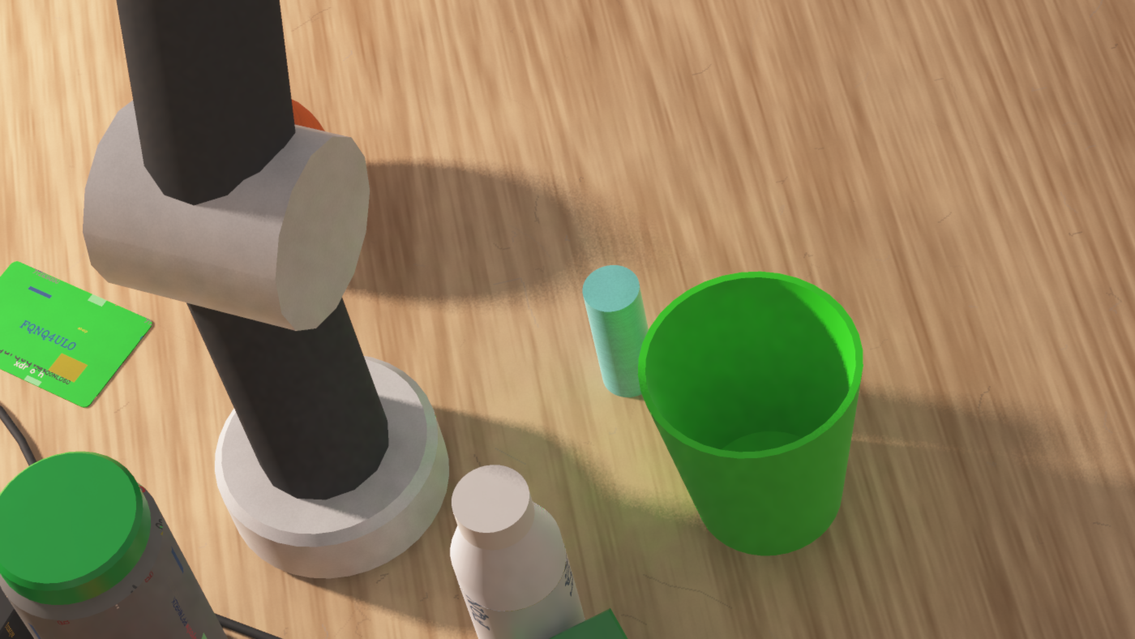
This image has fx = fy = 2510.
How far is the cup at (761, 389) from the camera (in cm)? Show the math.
True size ≈ 11.8 cm
Edge pixels: (709, 280), (828, 526)
Size in the image = √((828 − 709)² + (526 − 280)²) = 273 px
Depth = focal length × true size ÷ size in the image = 2510 × 11.8 ÷ 273 = 108.5 cm
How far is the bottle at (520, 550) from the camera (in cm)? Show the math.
True size ≈ 4.3 cm
Edge pixels: (455, 570), (562, 538)
Size in the image = √((562 − 455)² + (570 − 538)²) = 112 px
Depth = focal length × true size ÷ size in the image = 2510 × 4.3 ÷ 112 = 96.4 cm
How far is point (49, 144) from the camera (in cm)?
125.0
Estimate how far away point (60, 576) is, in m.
0.931
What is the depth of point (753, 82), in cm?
120.9
